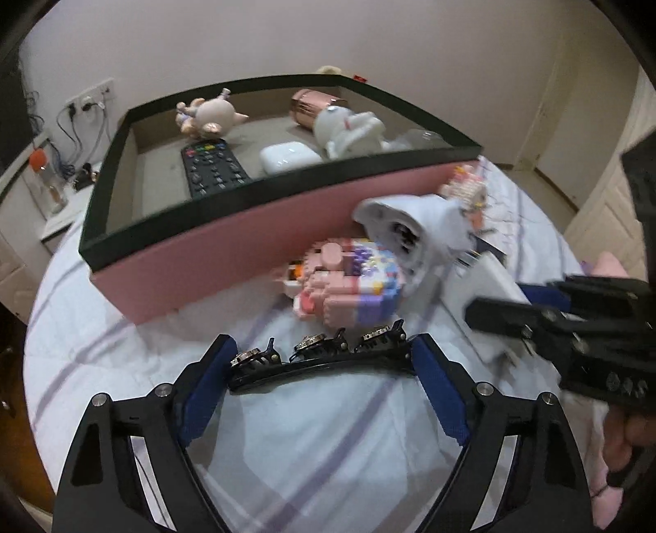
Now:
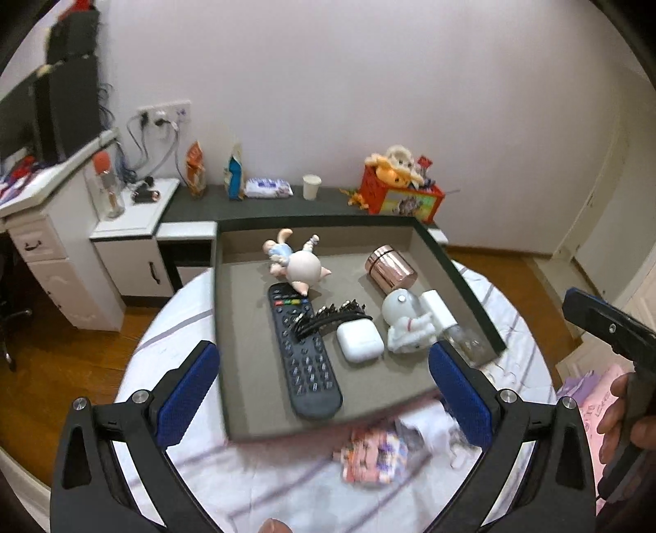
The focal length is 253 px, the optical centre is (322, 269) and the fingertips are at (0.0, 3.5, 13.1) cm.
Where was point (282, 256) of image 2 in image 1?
[189, 108]
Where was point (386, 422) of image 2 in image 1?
[344, 222]
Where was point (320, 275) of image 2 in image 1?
[234, 117]
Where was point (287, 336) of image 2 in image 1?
[196, 170]
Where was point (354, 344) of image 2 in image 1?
[279, 158]
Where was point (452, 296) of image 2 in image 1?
[396, 119]
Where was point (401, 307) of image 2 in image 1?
[334, 116]
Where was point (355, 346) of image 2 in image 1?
[280, 159]
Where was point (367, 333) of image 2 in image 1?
[296, 148]
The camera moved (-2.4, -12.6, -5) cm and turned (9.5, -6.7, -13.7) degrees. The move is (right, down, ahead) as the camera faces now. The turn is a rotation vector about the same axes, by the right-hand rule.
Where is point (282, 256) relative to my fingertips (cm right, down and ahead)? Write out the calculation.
In image 1: (189, 108)
Lens distortion: too large to triangulate
Estimated depth ≈ 26.0 cm
Right of the camera = (x − centre x) × depth / focal length = (282 − 322) × 26.0 / 253 = -4.1 cm
Down from the camera = (y − centre y) × depth / focal length = (256 − 269) × 26.0 / 253 = -1.3 cm
From the fingertips = (right, down, depth) − fingertips = (-4.1, -1.3, 26.0) − (0.0, 3.5, 13.1) = (-4.1, -4.8, 12.9) cm
Is that point where the fingertips would close? no
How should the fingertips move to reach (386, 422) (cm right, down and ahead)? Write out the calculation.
In image 1: (344, 222)
Lens distortion: too large to triangulate
Estimated depth ≈ 19.0 cm
Right of the camera ≈ 5.7 cm
Down from the camera ≈ 13.6 cm
From the fingertips = (right, down, depth) − fingertips = (5.7, 13.6, 19.0) − (0.0, 3.5, 13.1) = (5.7, 10.1, 5.9) cm
Is that point where the fingertips would close? no
